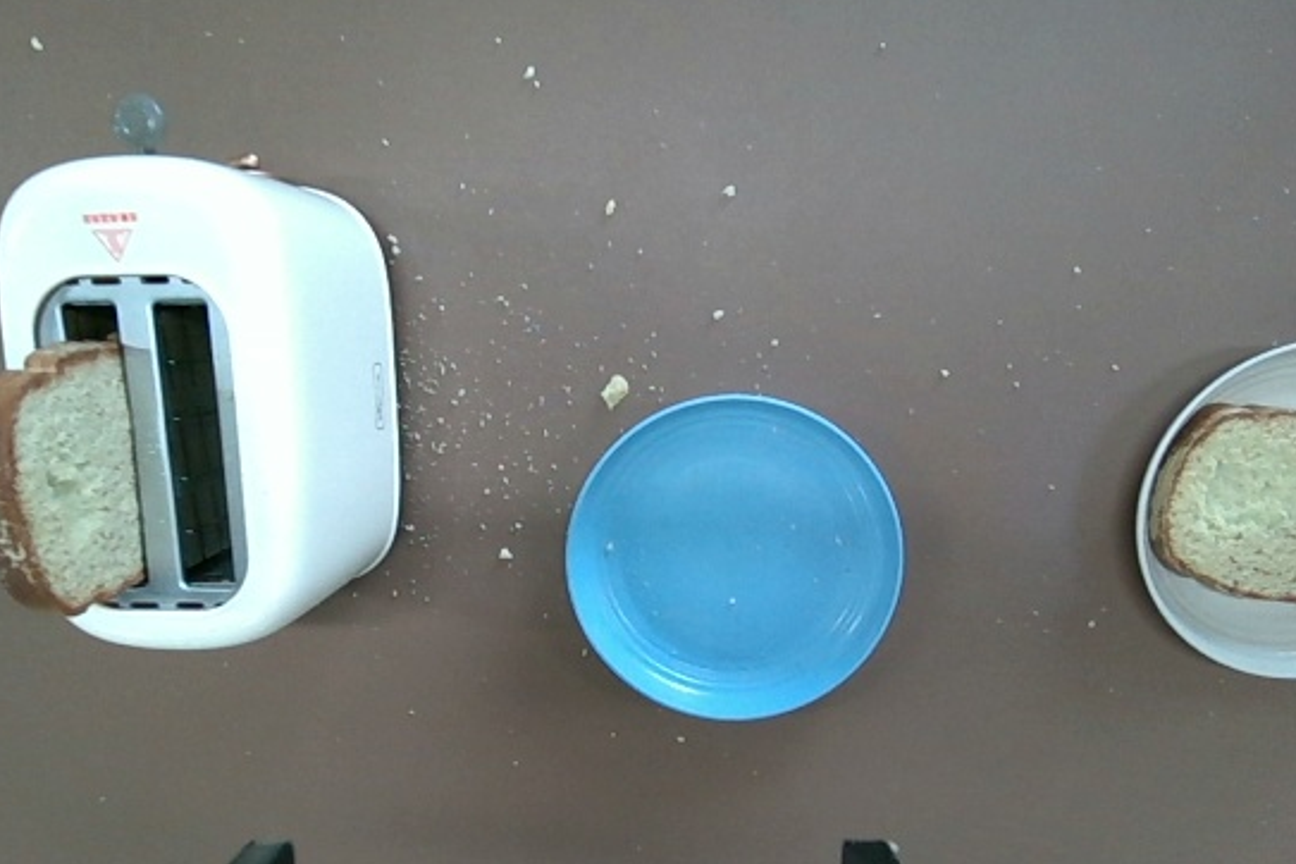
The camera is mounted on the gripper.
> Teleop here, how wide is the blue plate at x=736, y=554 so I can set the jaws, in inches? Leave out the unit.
7.9
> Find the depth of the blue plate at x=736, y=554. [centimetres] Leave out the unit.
56.4
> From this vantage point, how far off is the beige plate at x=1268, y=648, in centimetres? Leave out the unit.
55.6
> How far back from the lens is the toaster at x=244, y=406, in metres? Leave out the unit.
0.402
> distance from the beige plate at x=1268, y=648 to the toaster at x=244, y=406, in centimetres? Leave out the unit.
59.0
